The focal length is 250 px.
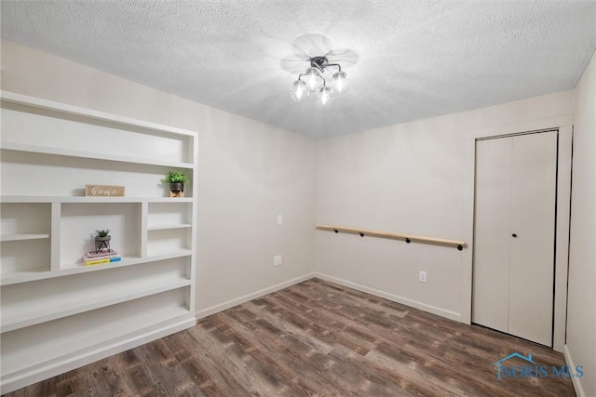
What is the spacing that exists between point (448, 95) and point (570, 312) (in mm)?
2107

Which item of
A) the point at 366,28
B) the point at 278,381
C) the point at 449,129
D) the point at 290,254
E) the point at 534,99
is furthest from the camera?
the point at 290,254

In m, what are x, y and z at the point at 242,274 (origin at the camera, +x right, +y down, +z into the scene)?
(-0.70, 0.96, 3.09)

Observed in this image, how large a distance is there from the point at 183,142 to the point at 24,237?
140 cm

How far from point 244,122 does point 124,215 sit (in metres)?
1.66

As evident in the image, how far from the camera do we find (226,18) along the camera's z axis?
4.51 ft

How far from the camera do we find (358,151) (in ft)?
11.8

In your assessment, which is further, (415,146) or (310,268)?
(310,268)

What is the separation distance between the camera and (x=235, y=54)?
1.72 m

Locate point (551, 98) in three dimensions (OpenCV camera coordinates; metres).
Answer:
(2.30, -0.91, 2.23)

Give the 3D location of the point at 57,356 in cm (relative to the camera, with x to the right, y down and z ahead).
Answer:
(-176, 116, 179)

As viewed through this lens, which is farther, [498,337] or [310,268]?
[310,268]

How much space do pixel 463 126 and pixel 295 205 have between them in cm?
233

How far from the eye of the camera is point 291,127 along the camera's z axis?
3.49 meters

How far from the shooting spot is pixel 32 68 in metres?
1.75

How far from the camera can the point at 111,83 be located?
2082mm

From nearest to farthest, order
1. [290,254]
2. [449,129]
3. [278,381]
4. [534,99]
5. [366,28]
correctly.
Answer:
[366,28] < [278,381] < [534,99] < [449,129] < [290,254]

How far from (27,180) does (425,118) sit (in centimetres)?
378

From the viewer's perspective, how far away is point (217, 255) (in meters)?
2.83

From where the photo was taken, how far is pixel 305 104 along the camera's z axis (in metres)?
2.62

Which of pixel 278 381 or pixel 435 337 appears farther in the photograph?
pixel 435 337

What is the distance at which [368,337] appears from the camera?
2.37 metres

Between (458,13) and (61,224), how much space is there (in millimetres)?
2971
